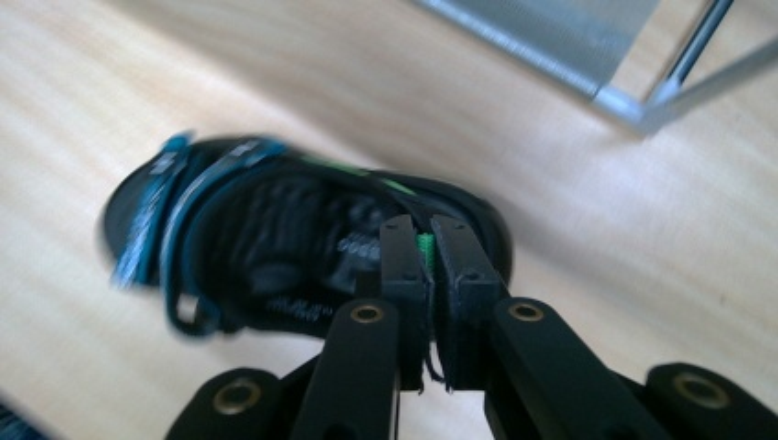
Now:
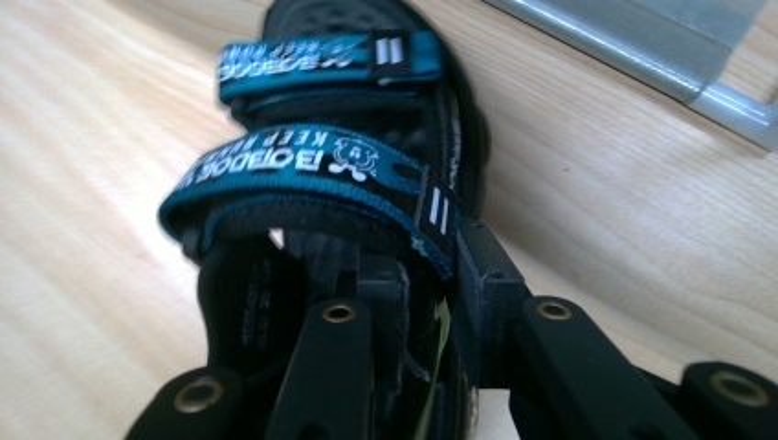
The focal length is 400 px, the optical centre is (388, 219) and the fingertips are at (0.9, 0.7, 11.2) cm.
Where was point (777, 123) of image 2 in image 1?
[645, 117]
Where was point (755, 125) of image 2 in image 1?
[633, 118]
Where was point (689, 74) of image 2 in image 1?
[588, 80]
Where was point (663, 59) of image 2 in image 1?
[571, 68]
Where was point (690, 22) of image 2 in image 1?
[591, 41]
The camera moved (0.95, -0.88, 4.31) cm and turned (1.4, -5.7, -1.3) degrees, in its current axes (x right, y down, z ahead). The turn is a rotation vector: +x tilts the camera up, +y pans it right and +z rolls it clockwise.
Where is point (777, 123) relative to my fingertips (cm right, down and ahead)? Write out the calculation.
Same point in image 1: (645, 117)
Lens distortion: small
With the camera's turn undone = (645, 117) rotated by (-1.4, 5.7, 1.3) degrees = (706, 127)
Shift in x = 706 - 777 = -71 px
Pixels from centre = 706 - 388 = 318 px
Depth = (focal length * move right - pixels from centre * move ahead) / shift = (400 * 0.95 - 318 * 4.31) / (-71) = (380 - 1370.58) / (-71) = -990.58 / (-71) = 14.0 cm
Right of the camera = (x - centre x) * depth / focal length = (777 - 388) * 14.0 / 400 = 13.6 cm
Down from the camera = (y - centre y) * depth / focal length = (123 - 219) * 14.0 / 400 = -3.4 cm
From the fingertips = (right, down, depth) - fingertips = (13.6, -3.4, 14.0) - (0.9, 0.7, 11.2) = (12.7, -4.1, 2.8) cm
Between the fingers? no
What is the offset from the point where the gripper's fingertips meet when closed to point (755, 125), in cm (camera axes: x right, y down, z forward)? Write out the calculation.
Same point in image 1: (633, 118)
Lens distortion: small
With the camera's turn undone = (633, 118) rotated by (-1.4, 5.7, 1.3) degrees = (692, 128)
Shift in x = 692 - 755 = -63 px
Pixels from centre = 692 - 388 = 304 px
Depth = (focal length * move right - pixels from centre * move ahead) / shift = (400 * 0.95 - 304 * 4.31) / (-63) = (380 - 1310.24) / (-63) = -930.24 / (-63) = 14.8 cm
Right of the camera = (x - centre x) * depth / focal length = (755 - 388) * 14.8 / 400 = 13.6 cm
Down from the camera = (y - centre y) * depth / focal length = (125 - 219) * 14.8 / 400 = -3.5 cm
From the fingertips = (right, down, depth) - fingertips = (13.6, -3.5, 14.8) - (0.9, 0.7, 11.2) = (12.7, -4.2, 3.6) cm
Between the fingers? no
